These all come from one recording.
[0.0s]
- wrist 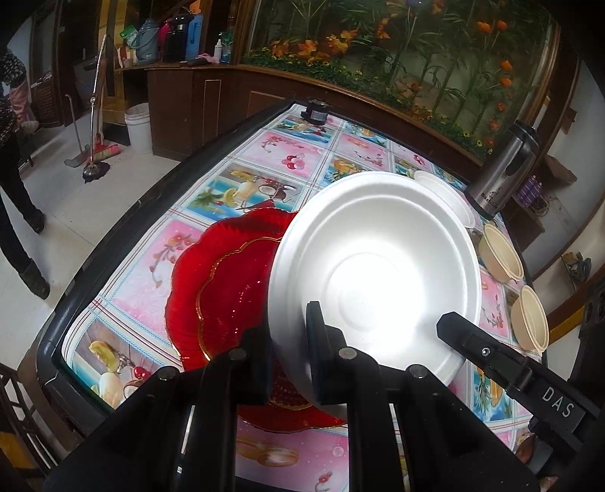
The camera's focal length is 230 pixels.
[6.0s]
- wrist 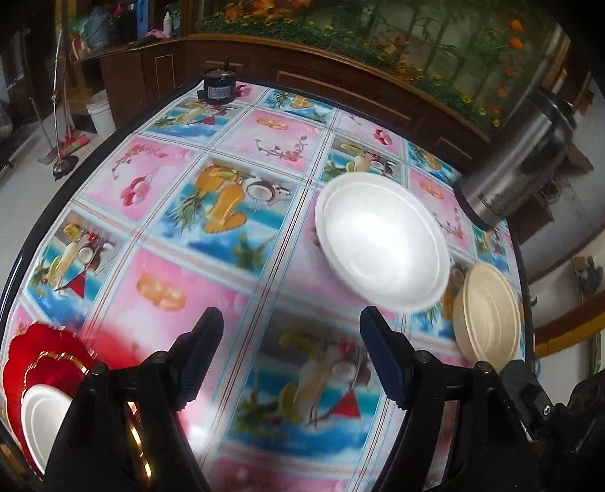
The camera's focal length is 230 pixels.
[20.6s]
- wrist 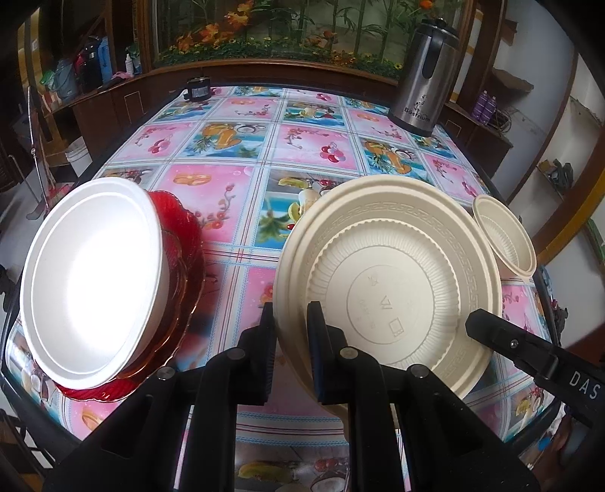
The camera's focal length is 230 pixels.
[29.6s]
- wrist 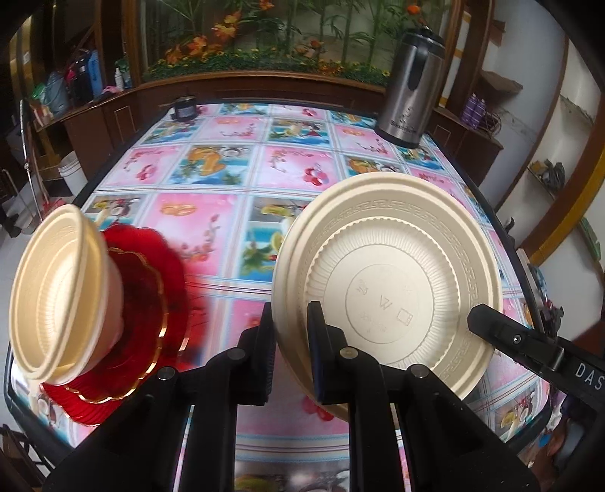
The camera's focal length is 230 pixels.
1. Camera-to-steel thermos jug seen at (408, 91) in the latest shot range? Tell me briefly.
37.8 cm, roughly.
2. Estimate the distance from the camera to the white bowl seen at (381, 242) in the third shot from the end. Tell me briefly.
About 25.6 cm.
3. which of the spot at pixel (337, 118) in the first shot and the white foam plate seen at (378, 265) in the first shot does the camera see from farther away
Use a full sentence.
The spot at pixel (337, 118) in the first shot sits farther back.
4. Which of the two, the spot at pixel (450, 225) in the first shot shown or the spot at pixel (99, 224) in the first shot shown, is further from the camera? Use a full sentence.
I think the spot at pixel (99, 224) in the first shot shown.
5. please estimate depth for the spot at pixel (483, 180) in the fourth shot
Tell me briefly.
It's roughly 123.0 cm from the lens.
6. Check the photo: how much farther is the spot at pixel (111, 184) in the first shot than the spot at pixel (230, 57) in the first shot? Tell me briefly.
22.4 cm more distance.
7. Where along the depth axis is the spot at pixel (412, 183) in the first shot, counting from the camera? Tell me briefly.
Looks like 11.7 cm.
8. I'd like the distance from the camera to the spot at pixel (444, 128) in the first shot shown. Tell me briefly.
Its depth is about 103.7 cm.
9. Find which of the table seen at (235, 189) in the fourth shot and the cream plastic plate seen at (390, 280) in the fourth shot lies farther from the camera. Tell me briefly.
That would be the table.
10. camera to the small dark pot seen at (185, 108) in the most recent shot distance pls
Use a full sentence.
The camera is 45.0 cm from the small dark pot seen at (185, 108) in the most recent shot.
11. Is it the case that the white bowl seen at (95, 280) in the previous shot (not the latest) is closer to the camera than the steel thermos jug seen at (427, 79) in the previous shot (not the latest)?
yes
